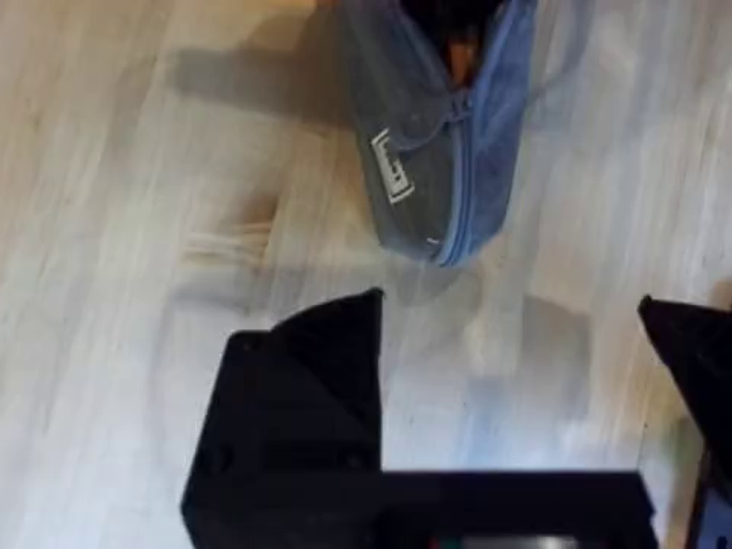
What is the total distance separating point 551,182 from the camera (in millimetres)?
343

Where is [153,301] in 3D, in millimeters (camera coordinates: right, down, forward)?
(-123, 16, 328)

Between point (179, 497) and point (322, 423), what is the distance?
22.8cm

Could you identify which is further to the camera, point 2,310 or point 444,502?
point 2,310

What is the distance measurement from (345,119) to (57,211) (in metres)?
0.177

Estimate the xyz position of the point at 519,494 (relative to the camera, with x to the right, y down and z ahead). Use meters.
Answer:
(0.028, 0.040, 0.101)

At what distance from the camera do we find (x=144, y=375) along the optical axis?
1.064 ft

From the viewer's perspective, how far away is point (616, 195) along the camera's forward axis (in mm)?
343

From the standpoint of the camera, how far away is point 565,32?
35.1cm

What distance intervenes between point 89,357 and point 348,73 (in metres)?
0.221

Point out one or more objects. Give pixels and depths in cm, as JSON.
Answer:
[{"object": "bag", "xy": [435, 138], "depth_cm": 25.7}]

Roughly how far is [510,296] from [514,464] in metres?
0.100

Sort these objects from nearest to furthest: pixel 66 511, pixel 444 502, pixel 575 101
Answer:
1. pixel 444 502
2. pixel 66 511
3. pixel 575 101

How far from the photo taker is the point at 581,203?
34.2 cm

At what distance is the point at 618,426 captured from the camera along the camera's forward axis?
33.1 centimetres

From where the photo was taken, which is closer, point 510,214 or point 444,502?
point 444,502

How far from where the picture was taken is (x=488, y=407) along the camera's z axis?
32.9 cm

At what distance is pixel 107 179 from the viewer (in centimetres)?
33.3
